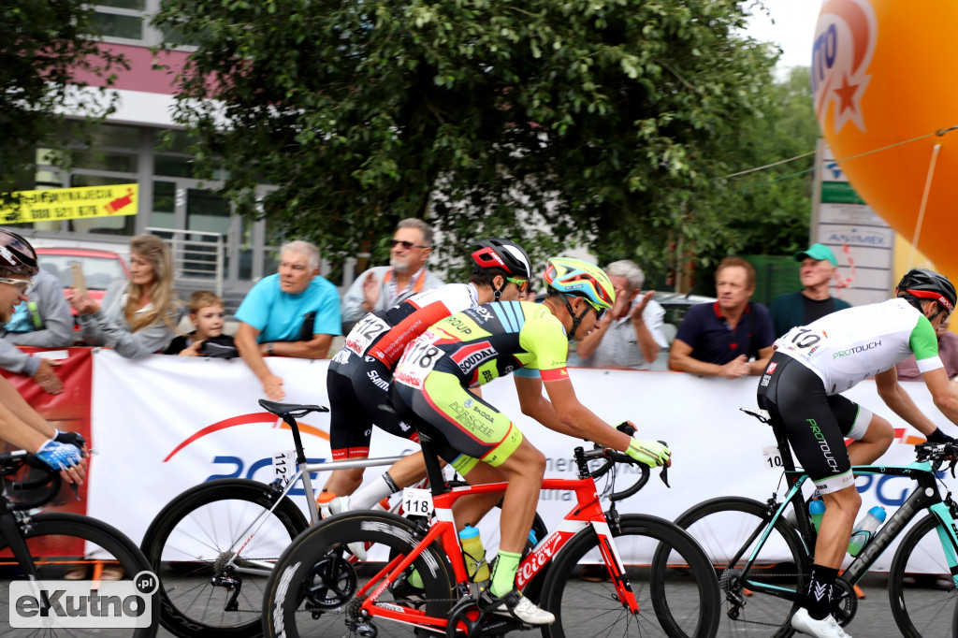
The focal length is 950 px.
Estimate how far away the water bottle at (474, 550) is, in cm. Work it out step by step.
Edge pixels: (467, 525), (481, 581)
Real size ≈ 24.8 cm
Size in the image = √((481 − 467)² + (581 − 525)²) = 58 px
Depth = focal length × real size / size in the image = 950 × 24.8 / 58 = 406.2 cm
